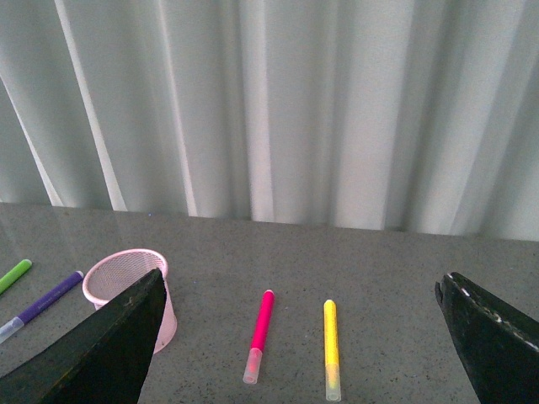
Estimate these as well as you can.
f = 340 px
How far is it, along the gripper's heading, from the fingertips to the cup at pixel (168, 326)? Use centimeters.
about 20.3cm
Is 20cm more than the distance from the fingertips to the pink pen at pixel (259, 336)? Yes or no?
no
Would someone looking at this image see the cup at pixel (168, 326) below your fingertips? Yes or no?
yes
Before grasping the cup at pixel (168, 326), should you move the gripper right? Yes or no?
no
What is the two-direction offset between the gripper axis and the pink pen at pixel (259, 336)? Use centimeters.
left: 2.0cm and down: 27.1cm
